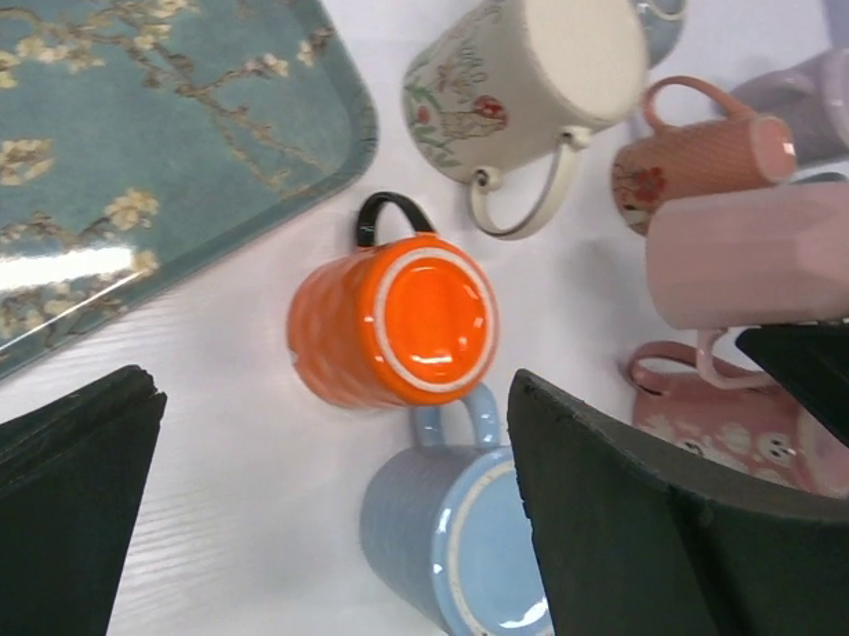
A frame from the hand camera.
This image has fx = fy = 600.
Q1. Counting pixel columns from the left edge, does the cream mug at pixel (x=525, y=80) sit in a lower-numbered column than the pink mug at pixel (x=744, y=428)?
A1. Yes

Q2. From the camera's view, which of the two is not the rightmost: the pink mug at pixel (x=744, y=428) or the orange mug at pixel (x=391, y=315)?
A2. The orange mug

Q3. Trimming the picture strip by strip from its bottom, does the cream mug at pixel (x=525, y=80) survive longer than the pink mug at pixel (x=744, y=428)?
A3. Yes

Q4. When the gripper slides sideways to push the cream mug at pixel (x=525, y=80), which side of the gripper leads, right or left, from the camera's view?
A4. Right

